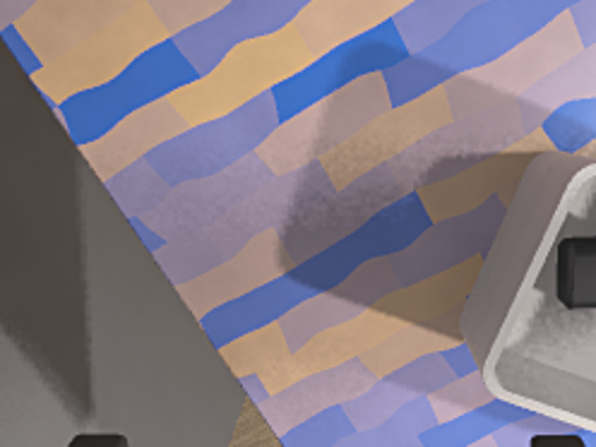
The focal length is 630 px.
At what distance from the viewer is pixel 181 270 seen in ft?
1.279

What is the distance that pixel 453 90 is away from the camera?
1.168ft

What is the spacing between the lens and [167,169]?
379 mm

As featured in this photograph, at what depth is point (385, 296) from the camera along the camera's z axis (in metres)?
0.382

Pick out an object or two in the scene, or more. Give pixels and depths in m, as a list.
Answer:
- charger (594, 272): 0.338 m

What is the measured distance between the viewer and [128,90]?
1.222ft

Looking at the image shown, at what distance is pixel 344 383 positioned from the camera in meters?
0.395

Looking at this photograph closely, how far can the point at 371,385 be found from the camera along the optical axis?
394mm
